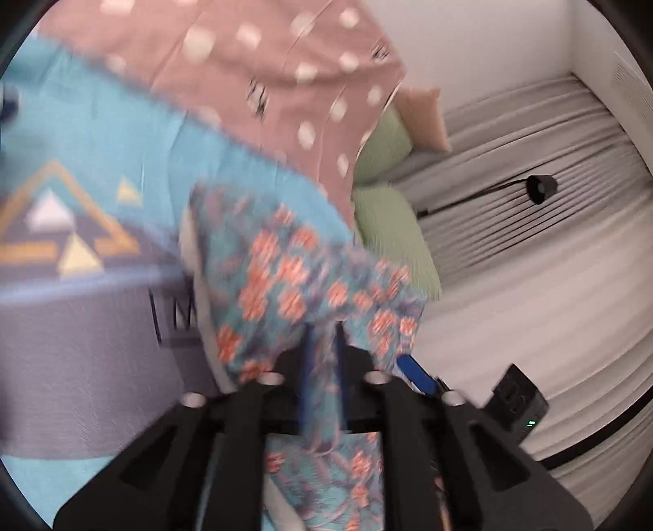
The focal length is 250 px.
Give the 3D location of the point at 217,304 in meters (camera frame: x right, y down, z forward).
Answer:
(-0.055, 0.020, 0.122)

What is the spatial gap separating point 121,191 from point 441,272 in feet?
3.872

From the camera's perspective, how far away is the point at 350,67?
1.990 ft

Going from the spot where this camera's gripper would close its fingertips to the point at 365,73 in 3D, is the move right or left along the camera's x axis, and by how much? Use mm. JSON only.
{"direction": "right", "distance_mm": 143}

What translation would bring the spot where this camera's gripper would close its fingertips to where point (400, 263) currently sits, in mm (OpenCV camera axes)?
(297, -45, 800)

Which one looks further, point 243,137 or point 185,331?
point 243,137

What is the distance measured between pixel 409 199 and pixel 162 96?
3.895 feet

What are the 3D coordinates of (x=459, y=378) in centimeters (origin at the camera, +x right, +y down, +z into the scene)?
(64.8, 53.5, 98.3)

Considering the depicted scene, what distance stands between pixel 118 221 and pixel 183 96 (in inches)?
10.51

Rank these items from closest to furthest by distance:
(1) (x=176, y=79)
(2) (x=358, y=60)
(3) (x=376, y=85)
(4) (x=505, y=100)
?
(1) (x=176, y=79)
(2) (x=358, y=60)
(3) (x=376, y=85)
(4) (x=505, y=100)

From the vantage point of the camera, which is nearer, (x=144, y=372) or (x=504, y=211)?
(x=144, y=372)

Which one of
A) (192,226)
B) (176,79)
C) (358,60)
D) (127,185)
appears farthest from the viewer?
(358,60)

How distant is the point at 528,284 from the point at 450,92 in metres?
1.045

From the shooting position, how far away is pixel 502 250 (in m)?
0.937

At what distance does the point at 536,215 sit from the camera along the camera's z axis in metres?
0.841

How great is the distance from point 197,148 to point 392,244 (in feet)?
2.629

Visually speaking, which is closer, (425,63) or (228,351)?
(228,351)

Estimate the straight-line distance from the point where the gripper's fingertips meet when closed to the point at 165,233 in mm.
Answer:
156

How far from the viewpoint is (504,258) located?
3.053ft

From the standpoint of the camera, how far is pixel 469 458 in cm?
3.9

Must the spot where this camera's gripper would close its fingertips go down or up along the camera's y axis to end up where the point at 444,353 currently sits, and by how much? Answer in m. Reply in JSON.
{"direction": "down", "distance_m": 0.377}

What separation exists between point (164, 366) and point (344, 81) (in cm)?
83.9

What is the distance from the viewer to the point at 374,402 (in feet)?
0.228

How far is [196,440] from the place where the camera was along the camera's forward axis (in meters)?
0.049

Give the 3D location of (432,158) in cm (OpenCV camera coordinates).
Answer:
(57.9, -56.9, 115.8)

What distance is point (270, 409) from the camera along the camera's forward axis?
0.067 metres

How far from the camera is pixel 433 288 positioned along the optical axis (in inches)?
36.43
